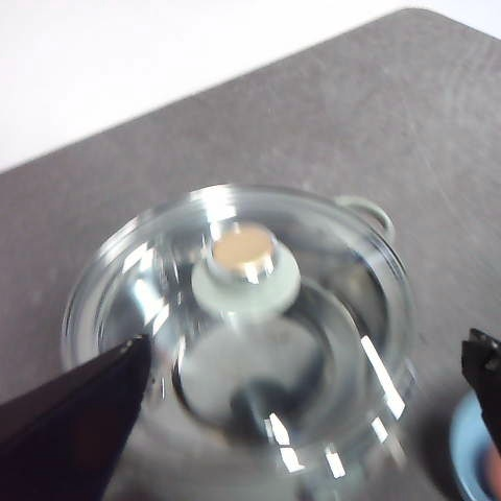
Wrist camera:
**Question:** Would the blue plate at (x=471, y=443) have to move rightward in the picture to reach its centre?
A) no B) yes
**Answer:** A) no

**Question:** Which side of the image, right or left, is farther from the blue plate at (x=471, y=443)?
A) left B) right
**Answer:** A) left

